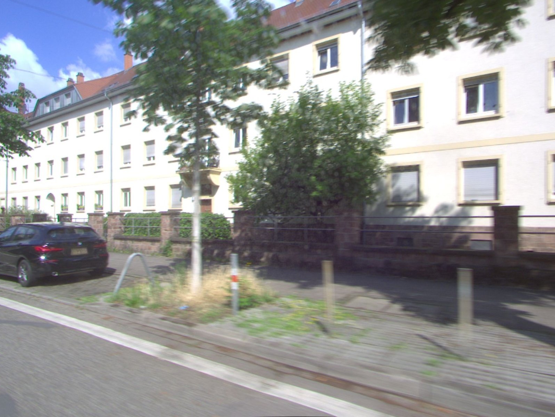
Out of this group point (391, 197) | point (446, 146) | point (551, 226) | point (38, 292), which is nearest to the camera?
point (38, 292)

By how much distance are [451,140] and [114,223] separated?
46.3 ft

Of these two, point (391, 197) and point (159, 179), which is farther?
point (159, 179)

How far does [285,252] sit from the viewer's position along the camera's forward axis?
387 inches

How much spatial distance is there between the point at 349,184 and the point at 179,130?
713 cm

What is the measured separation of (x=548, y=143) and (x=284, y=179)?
909cm

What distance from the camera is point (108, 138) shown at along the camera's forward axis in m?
26.8

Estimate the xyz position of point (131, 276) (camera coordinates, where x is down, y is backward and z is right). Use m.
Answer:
(1.70, -9.13, -3.81)

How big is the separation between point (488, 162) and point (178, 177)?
1712 cm

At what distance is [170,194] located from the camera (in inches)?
884

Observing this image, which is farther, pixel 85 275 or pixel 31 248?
pixel 85 275

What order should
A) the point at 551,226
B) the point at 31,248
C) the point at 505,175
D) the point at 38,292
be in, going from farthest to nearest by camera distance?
the point at 505,175 > the point at 551,226 > the point at 31,248 > the point at 38,292

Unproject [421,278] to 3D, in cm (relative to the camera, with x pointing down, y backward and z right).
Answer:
(154, -755, 328)

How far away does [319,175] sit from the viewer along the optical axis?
11.4 meters

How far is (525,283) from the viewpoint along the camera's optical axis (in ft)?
21.1

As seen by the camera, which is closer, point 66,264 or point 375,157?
point 66,264

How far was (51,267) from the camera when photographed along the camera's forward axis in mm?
8058

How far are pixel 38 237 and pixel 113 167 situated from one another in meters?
19.5

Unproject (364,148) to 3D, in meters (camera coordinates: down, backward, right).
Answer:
(-2.28, -13.31, 3.46)

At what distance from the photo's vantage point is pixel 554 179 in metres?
11.0

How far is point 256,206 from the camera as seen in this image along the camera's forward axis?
13513mm

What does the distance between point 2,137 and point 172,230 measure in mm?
7619

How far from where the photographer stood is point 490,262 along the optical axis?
6856 millimetres
